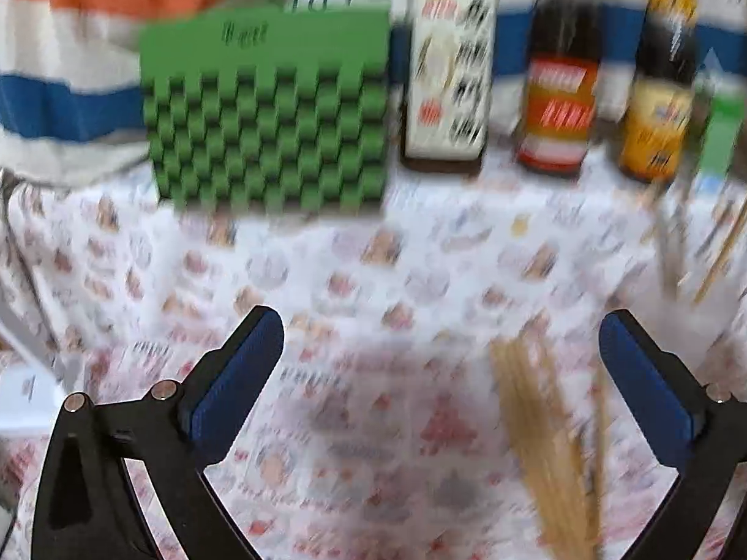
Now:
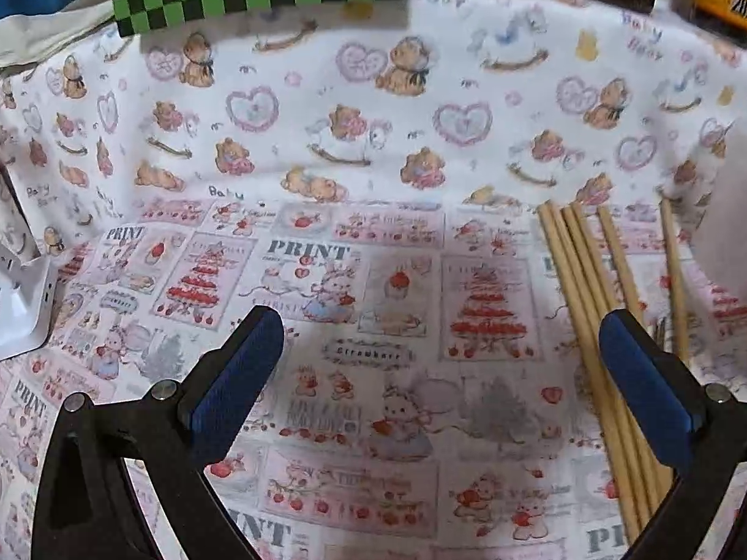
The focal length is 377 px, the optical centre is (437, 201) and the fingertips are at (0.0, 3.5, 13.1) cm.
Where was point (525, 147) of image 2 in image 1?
[476, 299]
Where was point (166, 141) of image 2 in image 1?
[192, 283]
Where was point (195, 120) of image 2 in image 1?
[219, 271]
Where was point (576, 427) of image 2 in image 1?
[514, 500]
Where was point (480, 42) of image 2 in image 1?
[438, 230]
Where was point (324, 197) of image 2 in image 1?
[322, 336]
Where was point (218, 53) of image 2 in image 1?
[240, 226]
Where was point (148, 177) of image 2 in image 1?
[174, 308]
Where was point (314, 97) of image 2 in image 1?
[315, 266]
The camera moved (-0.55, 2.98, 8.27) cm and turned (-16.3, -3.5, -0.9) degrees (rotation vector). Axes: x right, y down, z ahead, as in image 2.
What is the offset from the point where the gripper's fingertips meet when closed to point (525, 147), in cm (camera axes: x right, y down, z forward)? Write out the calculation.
Same point in image 1: (476, 299)
Lens distortion: too large to triangulate
Depth ≈ 24.4 cm
Right of the camera = (x - centre x) × depth / focal length = (525 - 437) × 24.4 / 377 = 5.7 cm
Down from the camera = (y - centre y) × depth / focal length = (147 - 201) × 24.4 / 377 = -3.5 cm
From the fingertips = (right, down, depth) - fingertips = (5.7, -3.5, 24.4) - (0.0, 3.5, 13.1) = (5.7, -7.0, 11.3) cm
Between the fingers? no
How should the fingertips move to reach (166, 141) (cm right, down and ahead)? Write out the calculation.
Same point in image 1: (192, 283)
Lens distortion: too large to triangulate
Depth ≈ 21.7 cm
Right of the camera ≈ -19.6 cm
Down from the camera ≈ -4.3 cm
From the fingertips = (right, down, depth) - fingertips = (-19.6, -4.3, 21.7) - (0.0, 3.5, 13.1) = (-19.6, -7.8, 8.6) cm
Between the fingers? no
